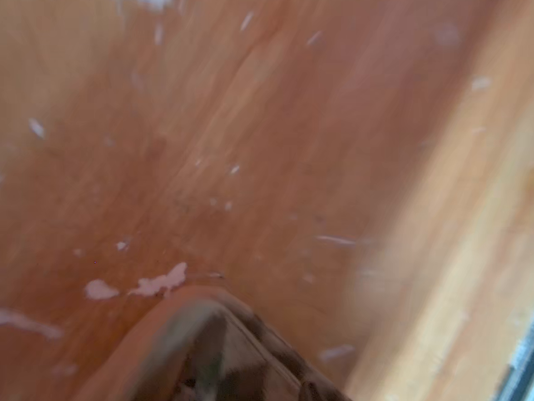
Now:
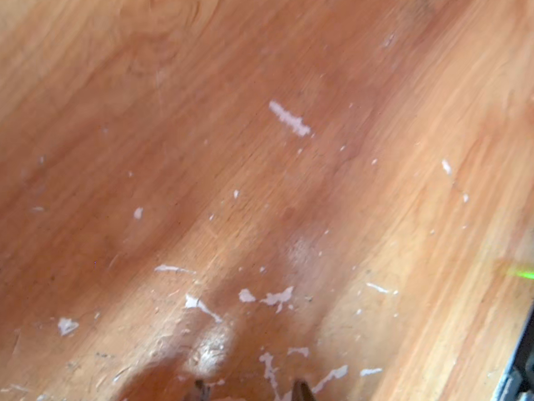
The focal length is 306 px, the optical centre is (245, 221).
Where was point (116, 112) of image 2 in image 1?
out of view
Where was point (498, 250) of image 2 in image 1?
[533, 156]
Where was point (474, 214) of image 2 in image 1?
[495, 107]
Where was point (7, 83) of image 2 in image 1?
out of view
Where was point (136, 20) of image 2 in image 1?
out of view
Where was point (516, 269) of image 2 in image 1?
out of view
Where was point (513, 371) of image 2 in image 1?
out of view
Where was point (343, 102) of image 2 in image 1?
out of view
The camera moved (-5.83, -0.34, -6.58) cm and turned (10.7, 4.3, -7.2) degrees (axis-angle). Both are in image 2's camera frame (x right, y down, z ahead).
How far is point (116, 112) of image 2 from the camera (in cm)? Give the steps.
Match in image 1: out of view, so can't triangulate
Depth ~ 12.7 cm
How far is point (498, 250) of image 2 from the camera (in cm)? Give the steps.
Match in image 1: (533, 156)
Lens distortion: small
Corrected for the turn = (533, 156) rotated by (-10.7, -4.3, 7.2) degrees = (492, 248)
Parallax in x = 492 - 498 = -6 px, too small to triangulate
Depth ~ 26.3 cm
